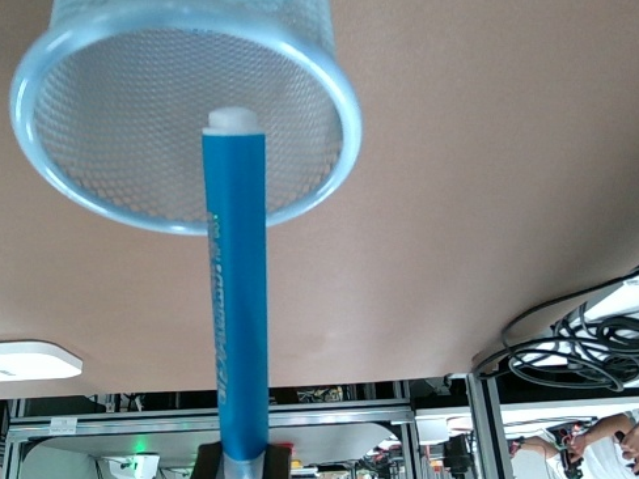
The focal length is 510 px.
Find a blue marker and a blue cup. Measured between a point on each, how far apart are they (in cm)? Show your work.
Blue marker: pixel (236, 304), depth ≈ 12.5 cm
Blue cup: pixel (186, 101), depth ≈ 18.6 cm
Offset in the image plane ≈ 7.7 cm
Depth offset = 18.6 − 12.5 = 6.1 cm
Total distance = √(offset in the image plane² + depth offset²) = √(7.7² + 6.1²) = 9.8 cm
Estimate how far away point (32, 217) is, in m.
0.336
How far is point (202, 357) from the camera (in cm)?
69.0
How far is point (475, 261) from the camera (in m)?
0.451
